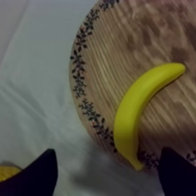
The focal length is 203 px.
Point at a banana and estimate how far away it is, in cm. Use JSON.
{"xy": [137, 109], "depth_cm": 28.3}
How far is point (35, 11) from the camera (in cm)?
40.1
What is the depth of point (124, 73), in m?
0.311
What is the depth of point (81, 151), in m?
0.340
